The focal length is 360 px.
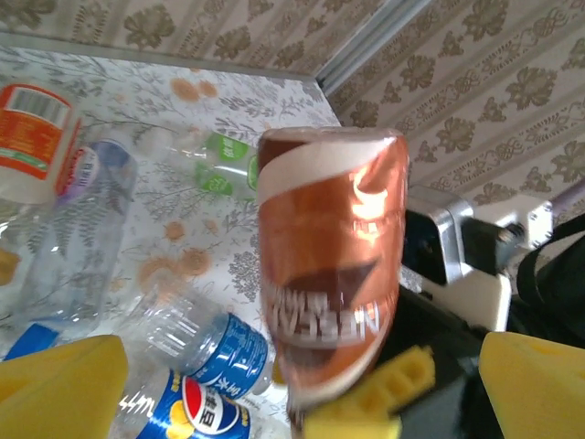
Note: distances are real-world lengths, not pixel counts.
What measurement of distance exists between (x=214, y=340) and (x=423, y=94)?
0.60 m

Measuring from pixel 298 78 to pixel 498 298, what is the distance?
63.5cm

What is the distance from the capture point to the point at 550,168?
0.58 metres

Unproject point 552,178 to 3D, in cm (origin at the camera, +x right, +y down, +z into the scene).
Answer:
(42.1, -6.8, 57.8)

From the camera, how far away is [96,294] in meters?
0.30

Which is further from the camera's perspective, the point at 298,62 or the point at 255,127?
the point at 298,62

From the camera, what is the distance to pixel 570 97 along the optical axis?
543 millimetres

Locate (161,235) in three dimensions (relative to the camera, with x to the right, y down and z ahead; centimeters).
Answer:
(-13.7, 1.6, 36.2)

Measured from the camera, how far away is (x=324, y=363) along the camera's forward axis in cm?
13.5

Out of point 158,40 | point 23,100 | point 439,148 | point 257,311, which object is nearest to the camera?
point 23,100

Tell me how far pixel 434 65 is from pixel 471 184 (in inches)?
9.09

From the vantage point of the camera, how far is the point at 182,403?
0.25 meters

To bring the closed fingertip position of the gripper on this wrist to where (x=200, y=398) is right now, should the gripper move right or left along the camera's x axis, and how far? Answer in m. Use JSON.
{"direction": "left", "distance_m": 0.072}

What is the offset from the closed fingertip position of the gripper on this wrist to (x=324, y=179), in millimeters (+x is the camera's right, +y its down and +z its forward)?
(7, -47, 19)

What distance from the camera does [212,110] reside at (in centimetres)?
49.3

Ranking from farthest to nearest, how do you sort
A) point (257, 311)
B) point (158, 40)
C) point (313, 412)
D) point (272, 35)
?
point (272, 35) → point (158, 40) → point (257, 311) → point (313, 412)

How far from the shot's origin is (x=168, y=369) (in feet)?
0.88

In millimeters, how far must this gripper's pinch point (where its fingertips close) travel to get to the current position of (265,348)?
233

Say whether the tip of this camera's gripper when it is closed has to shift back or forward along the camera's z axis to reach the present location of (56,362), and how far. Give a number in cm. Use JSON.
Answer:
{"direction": "back", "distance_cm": 1.9}

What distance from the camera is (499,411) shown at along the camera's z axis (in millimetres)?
87

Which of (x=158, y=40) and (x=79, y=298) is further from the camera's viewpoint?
(x=158, y=40)

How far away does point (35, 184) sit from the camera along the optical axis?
0.26 meters

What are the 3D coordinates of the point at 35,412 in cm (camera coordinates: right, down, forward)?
(-4.7, 3.4, 6.3)

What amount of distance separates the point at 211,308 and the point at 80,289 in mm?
108

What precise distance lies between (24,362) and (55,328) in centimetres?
19.7

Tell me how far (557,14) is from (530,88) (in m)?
0.10

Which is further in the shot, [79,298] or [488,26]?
[488,26]
